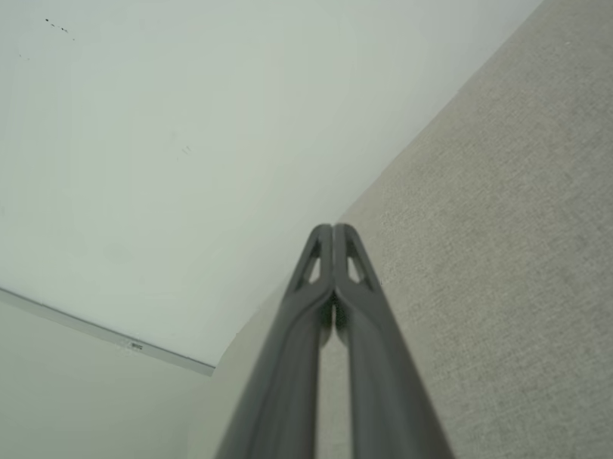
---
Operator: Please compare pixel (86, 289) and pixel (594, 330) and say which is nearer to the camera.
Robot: Pixel (594, 330) is in front.
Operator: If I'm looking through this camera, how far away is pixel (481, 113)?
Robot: 32.0 centimeters from the camera.
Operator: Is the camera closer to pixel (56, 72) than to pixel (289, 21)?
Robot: no
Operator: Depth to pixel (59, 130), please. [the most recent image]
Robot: That's 69.3 centimeters.
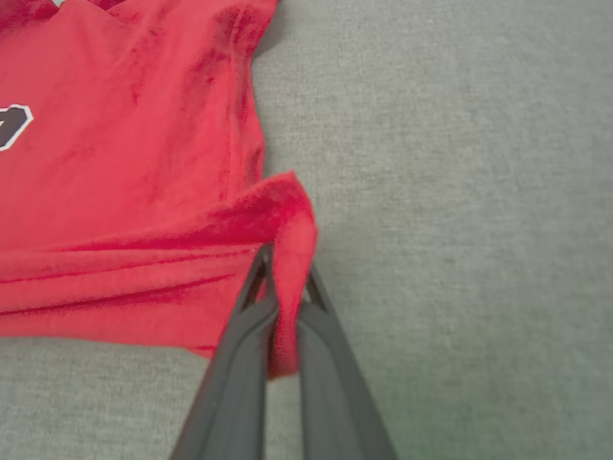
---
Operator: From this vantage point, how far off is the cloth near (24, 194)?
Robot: It's 15.9 centimeters away.
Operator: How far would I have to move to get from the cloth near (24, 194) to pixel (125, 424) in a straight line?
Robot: Straight line: 11.5 centimeters.
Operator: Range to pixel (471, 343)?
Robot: Pixel (471, 343) sits about 11.9 centimeters away.
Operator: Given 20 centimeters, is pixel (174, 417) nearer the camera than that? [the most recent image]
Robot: yes
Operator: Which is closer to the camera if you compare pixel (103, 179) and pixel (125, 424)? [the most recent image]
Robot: Pixel (125, 424) is the nearer one.
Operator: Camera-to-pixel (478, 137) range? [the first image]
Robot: That's 30.7 centimeters.
